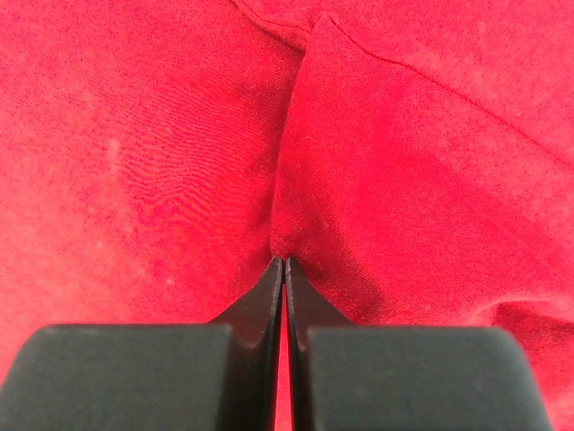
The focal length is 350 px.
The surface at column 234, row 217 and the surface at column 370, row 212 are 5.6cm apart.
Straight-line distance, the surface at column 82, row 175 to the surface at column 60, row 155: 1.1cm.
A straight line from the surface at column 386, row 129 to the surface at column 24, row 249 would be 16.5cm long.
Along the camera's viewing axis, the surface at column 386, row 129 is 12.6cm out.
